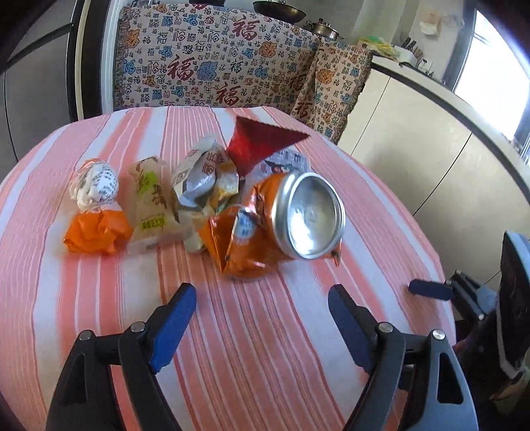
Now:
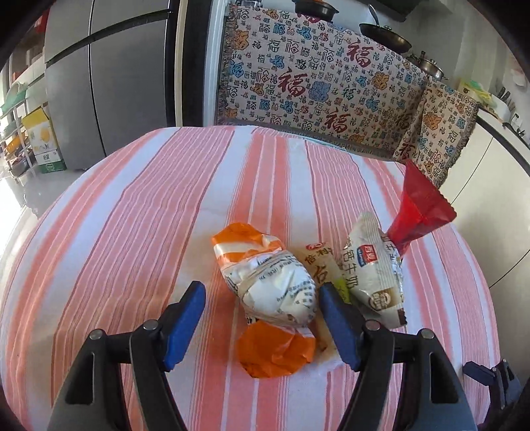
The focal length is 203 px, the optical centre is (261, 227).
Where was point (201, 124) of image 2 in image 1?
hidden
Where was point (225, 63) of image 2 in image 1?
[119, 64]
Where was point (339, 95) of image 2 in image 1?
[226, 70]
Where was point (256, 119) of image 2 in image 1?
hidden
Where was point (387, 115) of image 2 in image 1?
[278, 79]
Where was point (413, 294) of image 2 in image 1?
hidden
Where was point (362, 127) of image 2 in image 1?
[254, 95]
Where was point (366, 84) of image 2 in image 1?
[253, 55]
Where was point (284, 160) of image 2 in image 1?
[144, 124]
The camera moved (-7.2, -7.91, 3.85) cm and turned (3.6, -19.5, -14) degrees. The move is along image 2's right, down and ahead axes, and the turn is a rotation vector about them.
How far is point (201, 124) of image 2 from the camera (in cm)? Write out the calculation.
Same point in image 1: hidden, so can't triangulate
Depth ≈ 74.8 cm
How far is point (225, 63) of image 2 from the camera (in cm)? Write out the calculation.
Same point in image 1: (119, 64)
Lens distortion: too large to triangulate
Depth ≈ 59.5 cm
